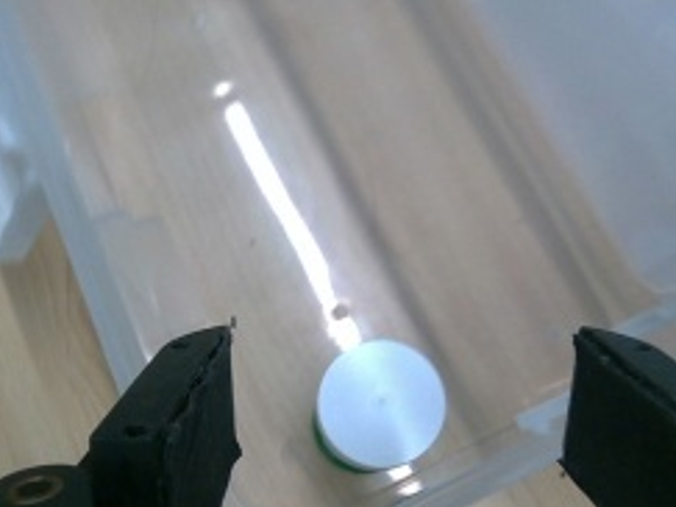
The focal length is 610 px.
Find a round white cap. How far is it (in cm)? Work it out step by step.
Position in the image: (382, 394)
Opposite edges: (381, 341), (381, 469)
Apparent span = 469 - 341 = 128 px
Real span ~ 4.1 cm
Distance = focal length * real span / apparent span = 610 * 4.1 / 128 = 19.5 cm
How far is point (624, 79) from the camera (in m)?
0.30
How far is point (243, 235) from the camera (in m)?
0.26
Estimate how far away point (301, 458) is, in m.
0.23
